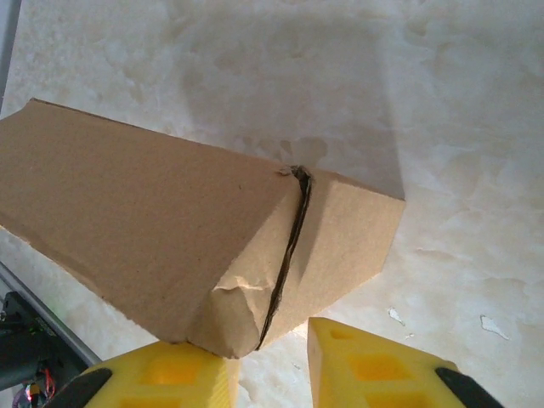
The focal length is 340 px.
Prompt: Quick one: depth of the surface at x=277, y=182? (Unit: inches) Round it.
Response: It's about 4 inches away.

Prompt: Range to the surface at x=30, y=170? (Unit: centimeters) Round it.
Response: 13 centimeters.

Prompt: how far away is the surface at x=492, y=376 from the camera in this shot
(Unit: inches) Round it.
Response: Looks like 7 inches.

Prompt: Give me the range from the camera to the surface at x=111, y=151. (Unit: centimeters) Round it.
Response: That's 12 centimeters.

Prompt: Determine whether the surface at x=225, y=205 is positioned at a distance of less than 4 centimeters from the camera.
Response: no

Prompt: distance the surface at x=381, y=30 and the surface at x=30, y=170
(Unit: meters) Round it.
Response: Best guess: 0.22 meters.

